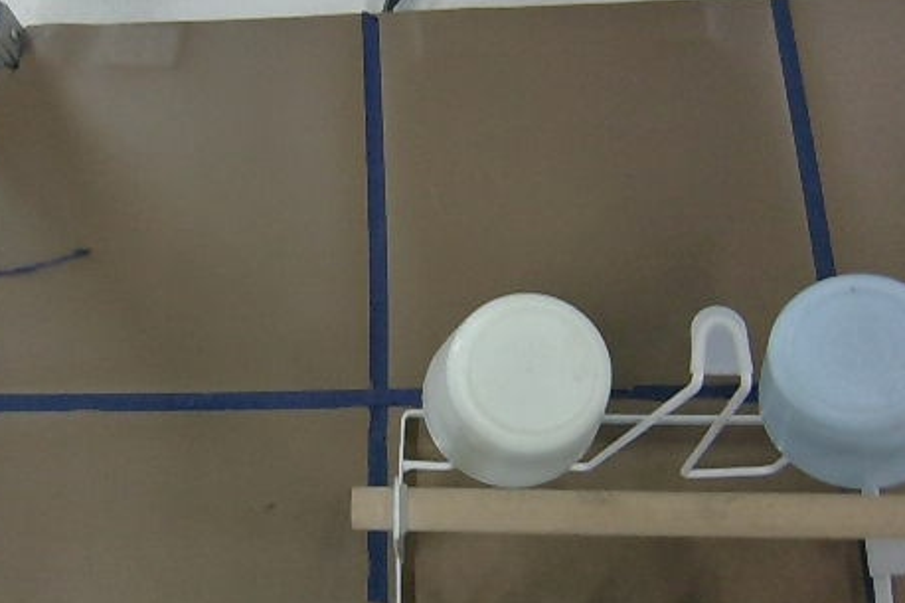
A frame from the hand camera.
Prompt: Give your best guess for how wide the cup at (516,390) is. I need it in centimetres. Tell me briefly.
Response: I'd put it at 8.2 centimeters.

